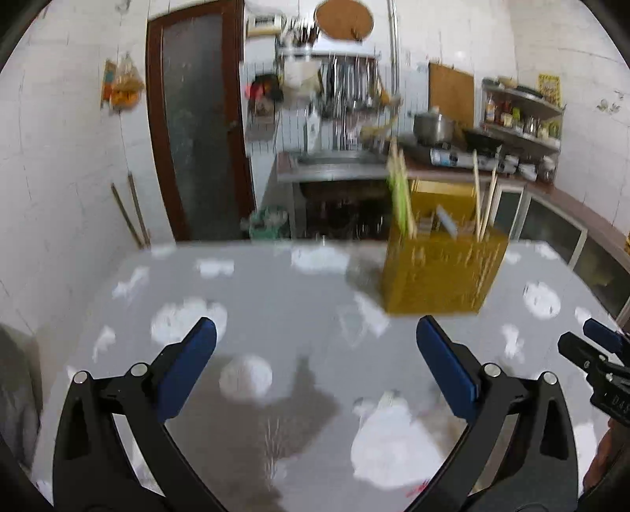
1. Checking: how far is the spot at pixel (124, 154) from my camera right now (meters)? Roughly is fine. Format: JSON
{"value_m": 1.16}
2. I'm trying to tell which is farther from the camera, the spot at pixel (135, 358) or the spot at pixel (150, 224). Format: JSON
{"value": "spot at pixel (150, 224)"}
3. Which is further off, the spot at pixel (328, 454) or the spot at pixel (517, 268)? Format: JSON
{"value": "spot at pixel (517, 268)"}
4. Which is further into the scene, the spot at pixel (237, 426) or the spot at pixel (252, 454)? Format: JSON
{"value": "spot at pixel (237, 426)"}
